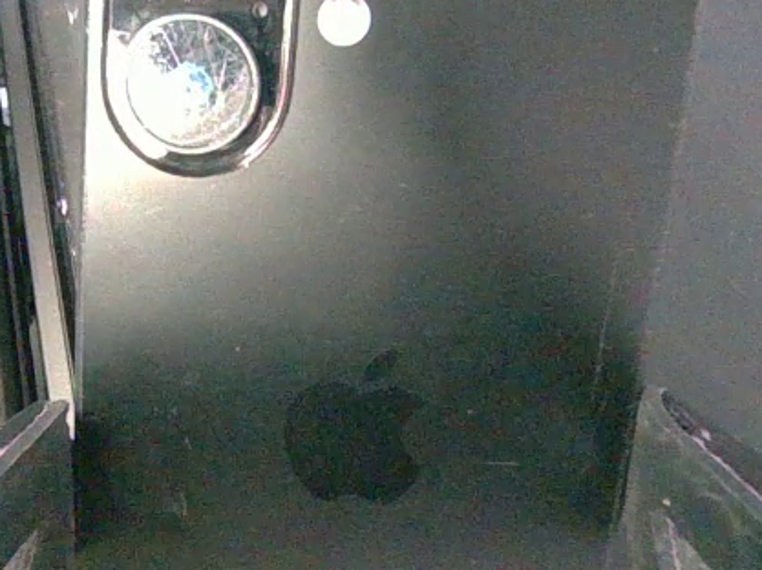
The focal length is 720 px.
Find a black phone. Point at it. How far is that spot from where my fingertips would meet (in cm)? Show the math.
Where the fingertips would meet: at (347, 437), depth ≈ 9.6 cm
Black phone: at (390, 48), depth ≈ 8.2 cm
Ahead = object depth - fingertip depth = 8.2 - 9.6 = -1.4 cm
Right of the fingertips ≈ 0.4 cm
Down from the fingertips ≈ -4.9 cm
Straight-line distance = √(ahead² + right² + down²) = √((-1.4)² + 0.4² + (-4.9)²) = 5.1 cm
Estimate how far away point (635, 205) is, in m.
0.085
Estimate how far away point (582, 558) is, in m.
0.090
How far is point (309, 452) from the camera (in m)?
0.088
